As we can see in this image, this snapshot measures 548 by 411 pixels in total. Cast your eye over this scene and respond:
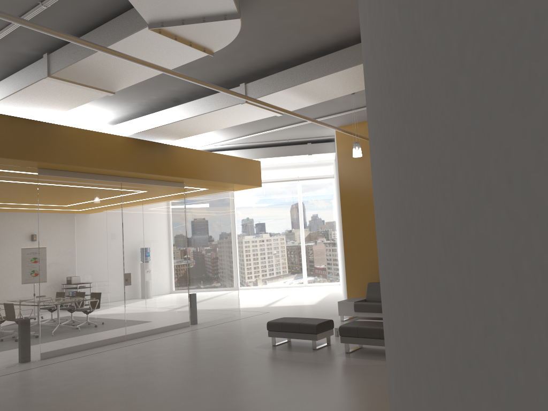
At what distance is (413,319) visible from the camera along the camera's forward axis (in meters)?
2.05

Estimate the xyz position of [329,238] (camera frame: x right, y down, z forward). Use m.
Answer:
(2.29, 1.35, 19.44)

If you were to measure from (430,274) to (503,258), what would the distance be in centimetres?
72

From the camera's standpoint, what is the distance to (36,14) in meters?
5.50

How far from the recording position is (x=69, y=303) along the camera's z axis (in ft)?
28.0

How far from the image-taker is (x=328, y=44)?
22.3 feet

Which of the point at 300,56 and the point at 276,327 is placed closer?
the point at 300,56

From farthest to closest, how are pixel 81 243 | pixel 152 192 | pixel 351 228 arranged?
1. pixel 351 228
2. pixel 152 192
3. pixel 81 243

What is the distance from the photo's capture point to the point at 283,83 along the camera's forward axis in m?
7.20

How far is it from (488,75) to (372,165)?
2.42 m

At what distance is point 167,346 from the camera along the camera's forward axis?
8.55 m

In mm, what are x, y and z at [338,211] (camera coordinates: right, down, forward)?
(1917, 167, 14111)

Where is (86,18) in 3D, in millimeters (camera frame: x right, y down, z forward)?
(-2239, -2226, 5664)

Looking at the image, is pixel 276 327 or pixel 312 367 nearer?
pixel 312 367

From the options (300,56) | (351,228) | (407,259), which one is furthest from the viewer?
(351,228)

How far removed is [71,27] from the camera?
584 centimetres

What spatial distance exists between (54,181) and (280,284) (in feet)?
40.5

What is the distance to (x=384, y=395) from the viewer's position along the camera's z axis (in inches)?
202

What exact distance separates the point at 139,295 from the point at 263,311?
12.8 ft

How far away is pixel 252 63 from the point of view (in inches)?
288

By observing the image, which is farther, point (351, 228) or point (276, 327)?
point (351, 228)

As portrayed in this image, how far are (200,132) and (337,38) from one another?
384cm

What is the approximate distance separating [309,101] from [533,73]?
7259 millimetres
